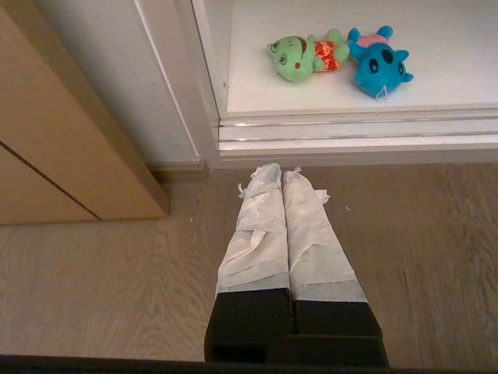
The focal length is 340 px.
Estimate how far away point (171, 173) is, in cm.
81.1
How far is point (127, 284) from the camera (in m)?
0.745
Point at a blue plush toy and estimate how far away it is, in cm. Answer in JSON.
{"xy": [381, 74], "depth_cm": 74.3}
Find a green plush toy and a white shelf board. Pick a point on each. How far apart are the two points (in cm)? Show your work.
Green plush toy: pixel (302, 58), depth ≈ 77.3 cm
White shelf board: pixel (477, 64), depth ≈ 83.1 cm
Gap in the image plane ≈ 45.0 cm
Depth gap = 83.1 − 77.3 = 5.8 cm
Straight-line distance = √(gap in the image plane² + depth gap²) = √(45.0² + 5.8²) = 45.4 cm
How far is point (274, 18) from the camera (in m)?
0.952
